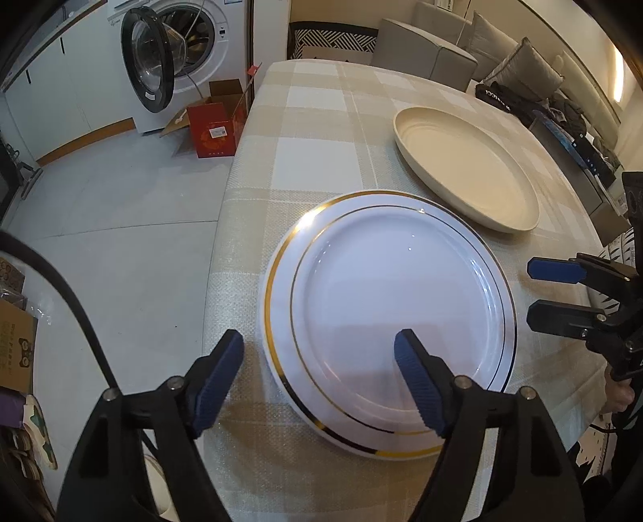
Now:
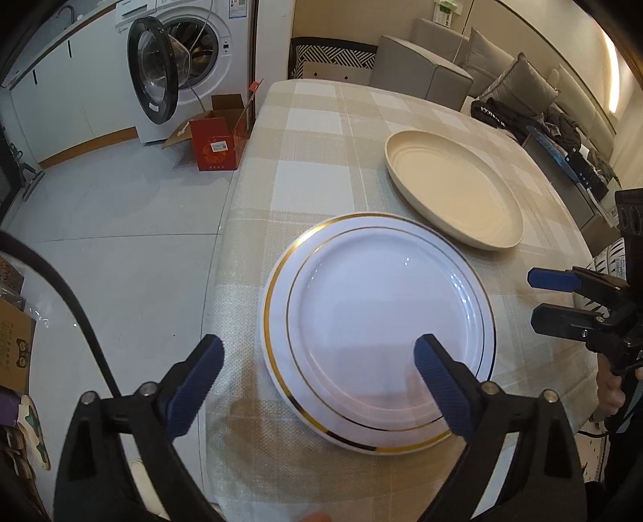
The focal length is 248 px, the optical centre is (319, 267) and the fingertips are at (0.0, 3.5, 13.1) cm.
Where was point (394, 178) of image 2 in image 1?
[405, 153]
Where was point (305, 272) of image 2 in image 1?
[310, 256]
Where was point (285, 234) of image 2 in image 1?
[288, 215]
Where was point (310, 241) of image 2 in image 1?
[315, 222]
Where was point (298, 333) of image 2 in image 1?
[303, 323]
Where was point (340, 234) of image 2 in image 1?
[347, 213]
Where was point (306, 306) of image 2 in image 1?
[312, 293]
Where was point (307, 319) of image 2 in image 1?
[312, 306]
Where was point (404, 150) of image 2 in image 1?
[412, 127]
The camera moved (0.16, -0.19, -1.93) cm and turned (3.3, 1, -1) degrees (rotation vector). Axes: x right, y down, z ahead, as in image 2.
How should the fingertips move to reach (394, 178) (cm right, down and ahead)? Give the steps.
In image 1: (405, 153)
Lens distortion: too large to triangulate
Depth by eye ≈ 22.1 cm
Right of the camera ≈ 7.3 cm
Down from the camera ≈ -8.6 cm
From the fingertips = (right, down, depth) - fingertips = (7.3, -8.6, 22.1) - (0.0, 3.5, 13.1) = (7.3, -12.1, 9.0) cm
Between the fingers? no
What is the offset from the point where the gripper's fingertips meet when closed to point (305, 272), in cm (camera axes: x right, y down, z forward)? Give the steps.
In image 1: (310, 256)
Lens distortion: small
With the camera's turn undone = (310, 256) rotated by (-3.3, -1, 1) degrees = (306, 270)
Disparity in y = 270 - 272 = -2 px, too small to triangulate
Depth by eye ≈ 17.2 cm
Right of the camera = (x - centre x) × depth / focal length = (305 - 319) × 17.2 / 248 = -1.0 cm
Down from the camera = (y - centre y) × depth / focal length = (272 - 267) × 17.2 / 248 = 0.3 cm
From the fingertips = (right, down, depth) - fingertips = (-1.0, 0.3, 17.2) - (0.0, 3.5, 13.1) = (-1.0, -3.2, 4.1) cm
Between the fingers? no
